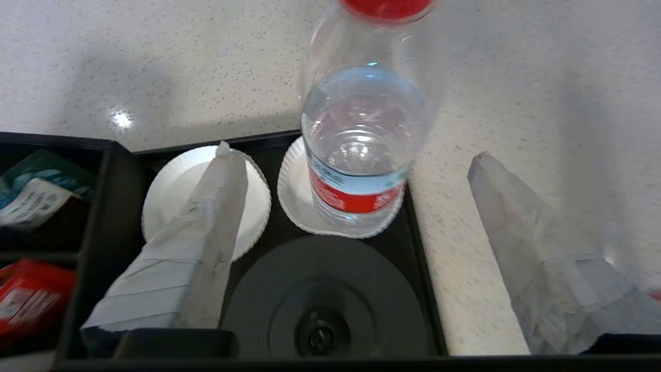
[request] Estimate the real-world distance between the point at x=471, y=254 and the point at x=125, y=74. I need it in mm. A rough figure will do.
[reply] 347 millimetres
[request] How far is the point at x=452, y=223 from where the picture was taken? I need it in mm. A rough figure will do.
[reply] 249 millimetres
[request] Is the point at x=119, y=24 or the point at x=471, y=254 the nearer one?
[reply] The point at x=471, y=254
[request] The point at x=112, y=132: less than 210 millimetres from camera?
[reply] No
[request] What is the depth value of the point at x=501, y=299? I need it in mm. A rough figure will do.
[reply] 229 millimetres
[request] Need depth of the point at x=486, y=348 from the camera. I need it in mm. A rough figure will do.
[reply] 218 millimetres
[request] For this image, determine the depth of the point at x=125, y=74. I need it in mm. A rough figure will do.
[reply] 314 millimetres
